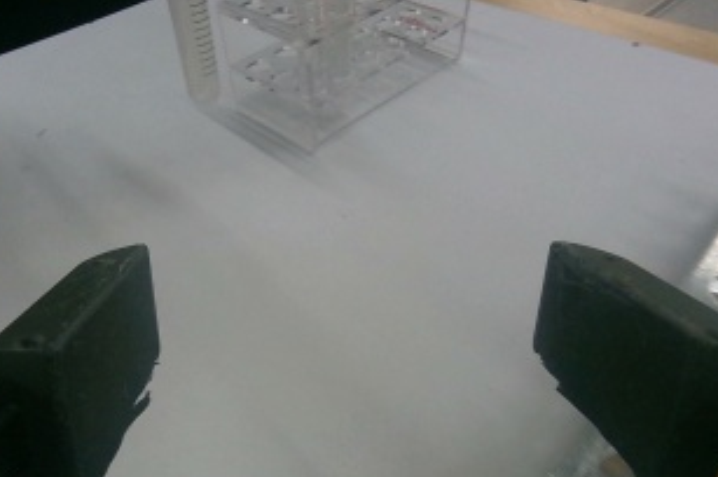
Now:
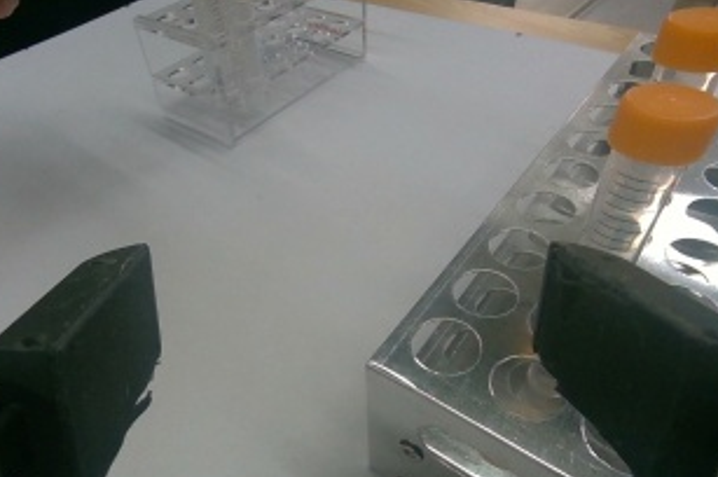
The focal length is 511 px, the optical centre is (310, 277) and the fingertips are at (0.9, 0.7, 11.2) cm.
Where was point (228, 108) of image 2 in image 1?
[312, 109]
